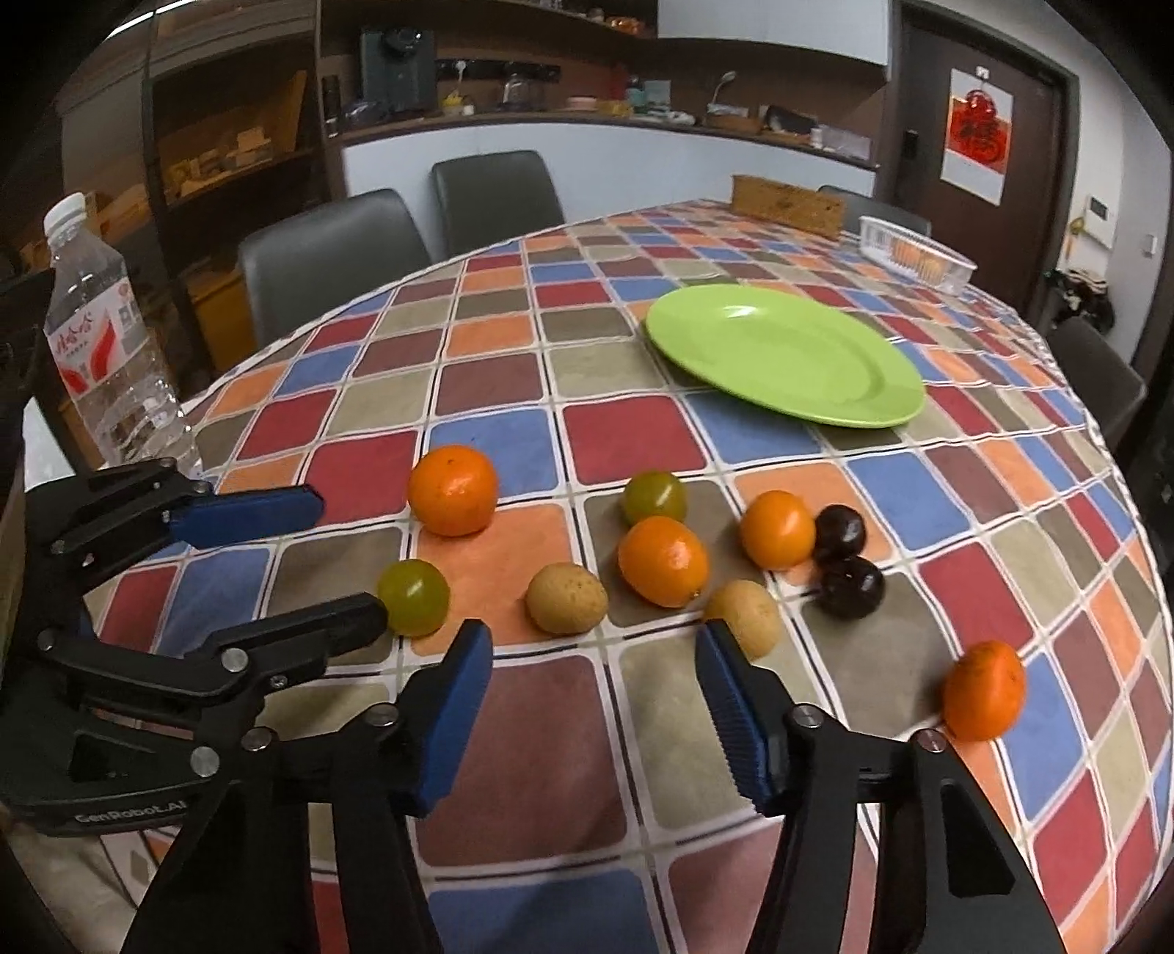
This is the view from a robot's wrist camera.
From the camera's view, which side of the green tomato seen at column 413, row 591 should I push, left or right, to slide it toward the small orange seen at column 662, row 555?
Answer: Left.
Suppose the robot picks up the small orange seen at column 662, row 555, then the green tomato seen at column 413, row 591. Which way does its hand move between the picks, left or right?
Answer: Left.
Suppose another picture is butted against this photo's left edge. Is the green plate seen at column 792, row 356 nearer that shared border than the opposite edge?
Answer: No.
